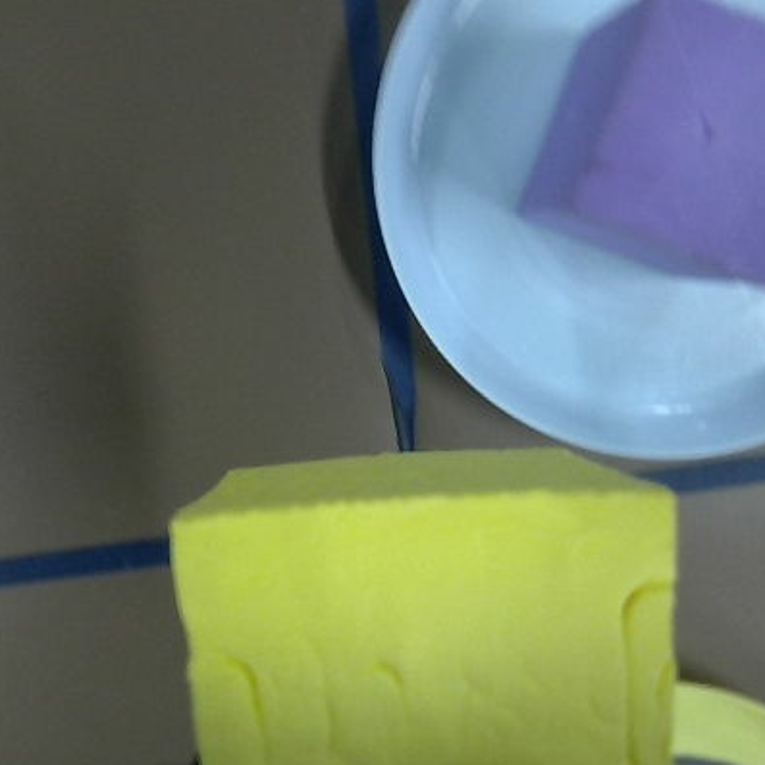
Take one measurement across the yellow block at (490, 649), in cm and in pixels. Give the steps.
Real size ≈ 6.0 cm
Edges: (187, 649), (673, 649)
Size in pixels = 673 - 187 = 486 px
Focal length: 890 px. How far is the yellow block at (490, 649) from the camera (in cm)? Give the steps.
Distance from the camera = focal length × real size / size in pixels = 890 × 6.0 / 486 = 11.0 cm
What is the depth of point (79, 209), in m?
0.280
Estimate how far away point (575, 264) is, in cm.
28.8
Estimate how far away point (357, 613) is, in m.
0.109
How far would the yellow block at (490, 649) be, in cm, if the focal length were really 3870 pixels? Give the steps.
Distance from the camera = focal length × real size / size in pixels = 3870 × 6.0 / 486 = 47.8 cm
